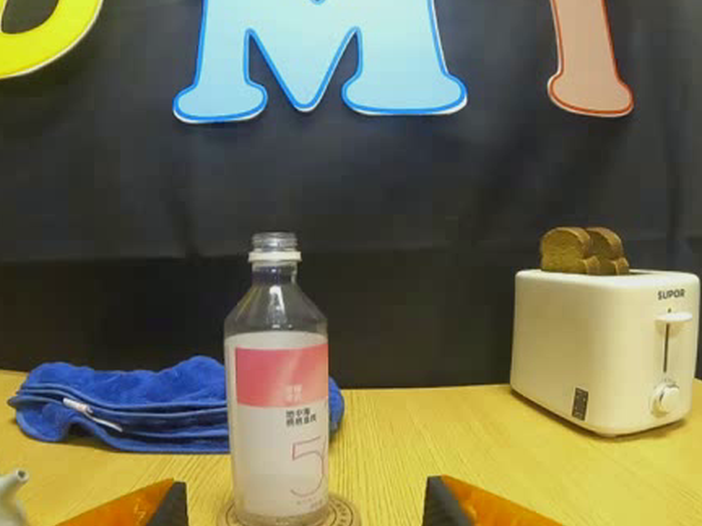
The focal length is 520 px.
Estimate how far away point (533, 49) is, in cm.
58.1
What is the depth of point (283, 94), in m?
0.60
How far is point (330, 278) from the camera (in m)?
0.60
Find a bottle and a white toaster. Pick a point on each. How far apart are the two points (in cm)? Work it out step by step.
Bottle: at (277, 340), depth: about 26.4 cm
White toaster: at (602, 328), depth: about 38.7 cm
Gap across the image: about 26.5 cm
Depth gap = 38.7 - 26.4 = 12.3 cm
Total distance = sqrt(gap across the image^2 + depth gap^2) = sqrt(26.5^2 + 12.3^2) = 29.2 cm
